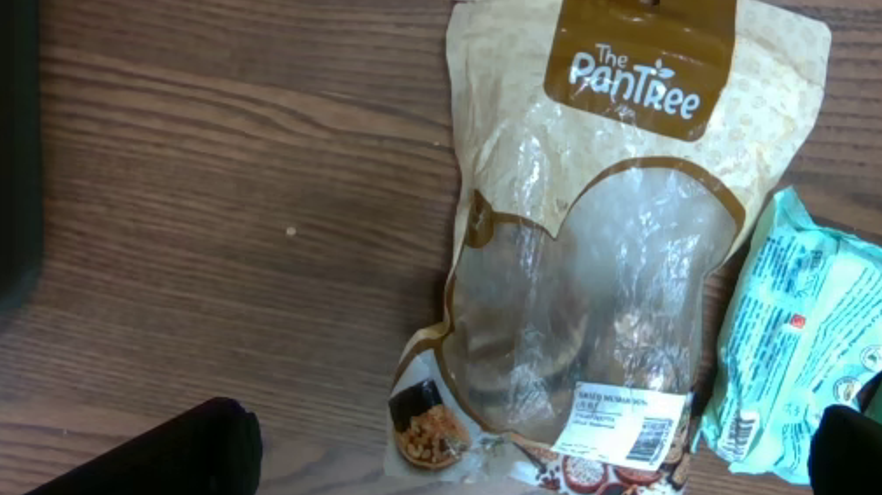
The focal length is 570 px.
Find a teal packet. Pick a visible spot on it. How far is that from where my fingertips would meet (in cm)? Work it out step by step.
Where the fingertips would meet: at (521, 432), depth ≈ 9.5 cm
Teal packet: at (833, 298), depth ≈ 22.5 cm
Forward = object depth − fingertip depth = 22.5 − 9.5 = 13.0 cm
Right of the fingertips ≈ 12.3 cm
Down from the fingertips ≈ -0.7 cm
Straight-line distance = √(forward² + right² + down²) = √(13.0² + 12.3² + (-0.7)²) = 17.9 cm
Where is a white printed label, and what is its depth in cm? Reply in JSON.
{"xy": [620, 429], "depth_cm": 23.0}
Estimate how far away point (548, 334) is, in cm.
21.9
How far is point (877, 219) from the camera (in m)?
0.253
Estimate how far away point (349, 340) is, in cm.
26.1
